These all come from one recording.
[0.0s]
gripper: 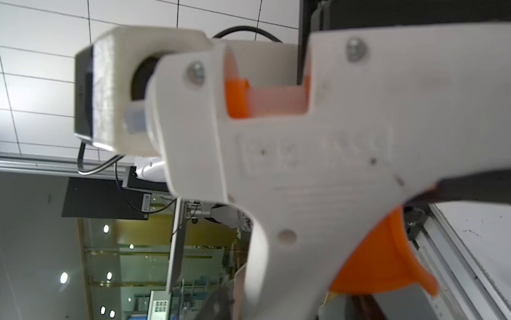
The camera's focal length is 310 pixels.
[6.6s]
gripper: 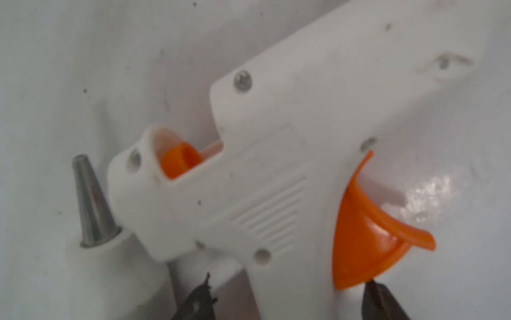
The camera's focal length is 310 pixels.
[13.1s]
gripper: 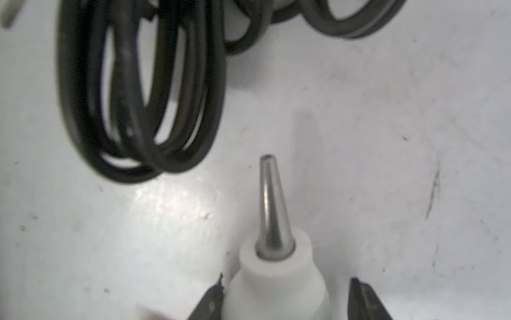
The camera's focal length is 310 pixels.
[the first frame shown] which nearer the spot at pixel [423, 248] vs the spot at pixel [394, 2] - the spot at pixel [394, 2]
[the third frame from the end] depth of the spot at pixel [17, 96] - 29.7 inches
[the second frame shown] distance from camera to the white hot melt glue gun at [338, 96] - 2.6 inches
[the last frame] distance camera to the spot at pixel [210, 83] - 2.7 inches
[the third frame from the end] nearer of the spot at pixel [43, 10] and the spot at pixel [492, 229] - the spot at pixel [492, 229]
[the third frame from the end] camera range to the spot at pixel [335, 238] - 2.7 inches
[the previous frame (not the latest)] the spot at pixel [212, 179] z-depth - 2.9 inches
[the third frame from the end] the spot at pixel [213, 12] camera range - 26.2 inches
